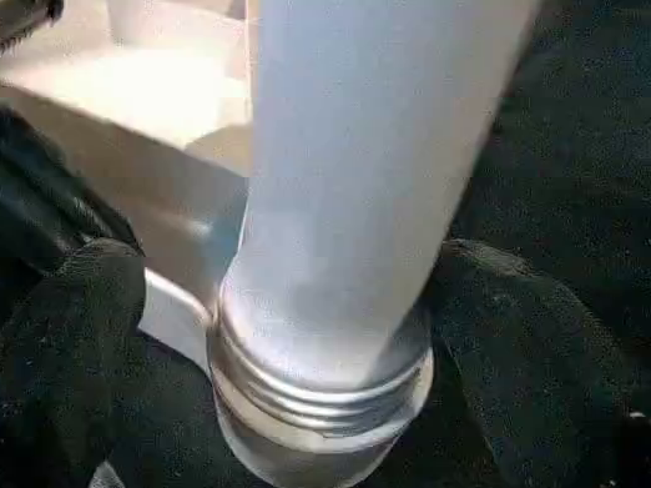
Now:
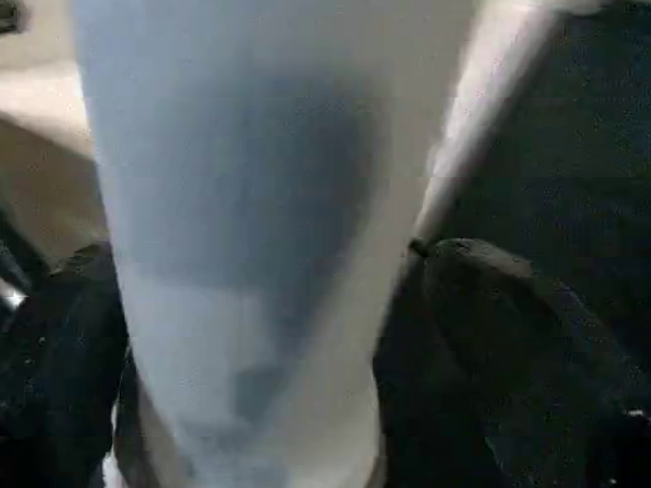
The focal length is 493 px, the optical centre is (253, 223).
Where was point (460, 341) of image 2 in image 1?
on the gripper
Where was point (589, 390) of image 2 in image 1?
on the gripper
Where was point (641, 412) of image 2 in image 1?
on the gripper
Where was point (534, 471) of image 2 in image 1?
on the gripper
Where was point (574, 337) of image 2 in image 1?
on the gripper
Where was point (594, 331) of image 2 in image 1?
on the gripper
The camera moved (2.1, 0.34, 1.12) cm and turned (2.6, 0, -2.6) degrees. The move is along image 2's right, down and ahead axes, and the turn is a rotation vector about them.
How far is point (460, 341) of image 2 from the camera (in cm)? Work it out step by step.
In image 1: it moves with the camera, so can't triangulate
Depth ≈ 8.4 cm
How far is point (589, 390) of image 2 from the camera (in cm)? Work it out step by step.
In image 1: it moves with the camera, so can't triangulate
Depth ≈ 6.2 cm
